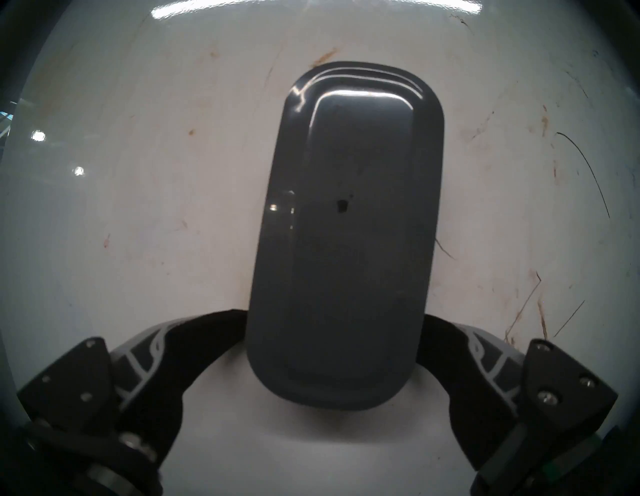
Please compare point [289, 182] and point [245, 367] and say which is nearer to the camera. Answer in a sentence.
That would be point [289, 182].
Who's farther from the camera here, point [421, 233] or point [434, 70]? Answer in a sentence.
It's point [434, 70].
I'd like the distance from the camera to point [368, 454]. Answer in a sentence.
Its depth is about 10.7 cm.
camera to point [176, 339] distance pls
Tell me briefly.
7.7 cm, roughly.
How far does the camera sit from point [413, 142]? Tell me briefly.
Roughly 7.4 cm from the viewpoint.
